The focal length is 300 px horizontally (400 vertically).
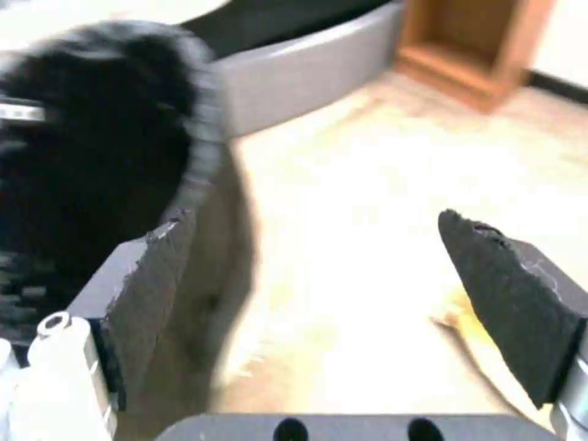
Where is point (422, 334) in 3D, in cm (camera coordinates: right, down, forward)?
(23.7, 15.8, 55.3)

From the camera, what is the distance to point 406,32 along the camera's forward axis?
119.4cm

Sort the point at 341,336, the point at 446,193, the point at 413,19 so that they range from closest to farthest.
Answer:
the point at 341,336, the point at 446,193, the point at 413,19

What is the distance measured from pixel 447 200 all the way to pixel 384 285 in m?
0.291

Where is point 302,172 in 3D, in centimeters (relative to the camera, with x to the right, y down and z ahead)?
(2.1, -10.3, 84.0)

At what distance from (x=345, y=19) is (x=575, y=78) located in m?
0.840

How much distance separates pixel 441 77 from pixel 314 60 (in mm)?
506

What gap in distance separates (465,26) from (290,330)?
123.2cm

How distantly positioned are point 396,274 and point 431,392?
0.624 ft

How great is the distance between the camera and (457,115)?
103.7 centimetres

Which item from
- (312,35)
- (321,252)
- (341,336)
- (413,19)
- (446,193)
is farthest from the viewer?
(413,19)

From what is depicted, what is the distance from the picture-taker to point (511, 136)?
959 mm

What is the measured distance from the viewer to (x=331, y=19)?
38.82 inches

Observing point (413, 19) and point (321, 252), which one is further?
point (413, 19)

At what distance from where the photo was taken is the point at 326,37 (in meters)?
0.962

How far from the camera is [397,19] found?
46.90 inches

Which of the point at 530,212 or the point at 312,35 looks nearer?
the point at 530,212

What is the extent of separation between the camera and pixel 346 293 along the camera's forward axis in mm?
605

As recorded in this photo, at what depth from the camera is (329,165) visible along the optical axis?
86.1cm

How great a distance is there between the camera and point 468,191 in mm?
797

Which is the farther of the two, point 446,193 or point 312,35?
point 312,35

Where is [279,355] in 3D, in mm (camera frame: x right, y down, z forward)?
(-27, 178, 528)

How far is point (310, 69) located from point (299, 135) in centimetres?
16.9
